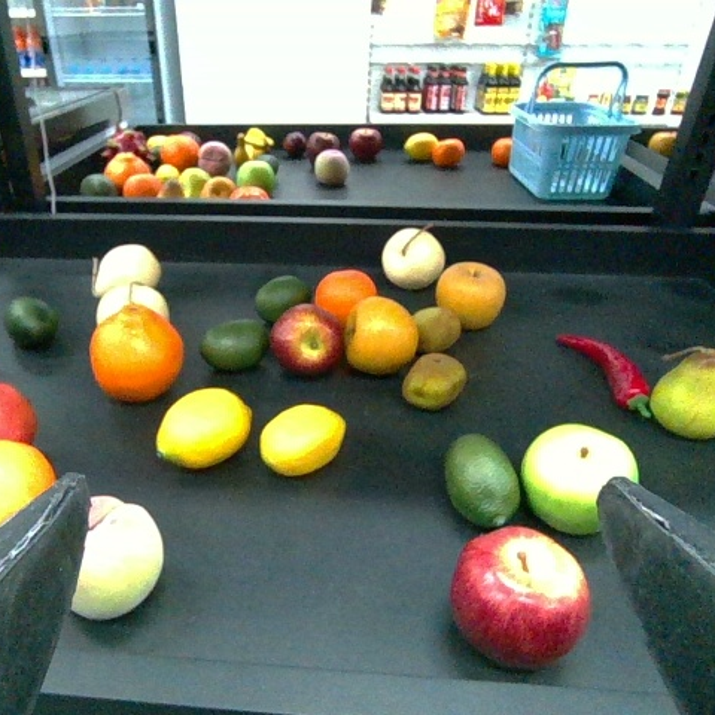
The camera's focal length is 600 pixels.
### With one ping from a sonar on the camera, would it pick up the echo off the red apple at pixel (520, 595) after the one off the bright yellow oval lemon at pixel (203, 426)?
(A) no (B) yes
A

### Which is nearer the left edge of the frame, the red apple at pixel (520, 595) or the bright yellow oval lemon at pixel (203, 426)?
(A) the bright yellow oval lemon (B) the red apple
A

### Using only one horizontal arrow key, which one, right or left, walks a crosshair from the bright yellow oval lemon at pixel (203, 426) onto the red chili at pixel (609, 371)?
(A) left (B) right
B

### Which way should I slide the picture under the crop box to centre the red apple at pixel (520, 595), right or left?
(A) left (B) right
A

### To slide the pale peach at pixel (119, 557) away from the red chili at pixel (609, 371), which way should I push it, left or right, from the camera's view?
(A) left (B) right
A

### After a vertical flip of this frame, where would the pale peach at pixel (119, 557) appear: left or right?
(A) left (B) right
A

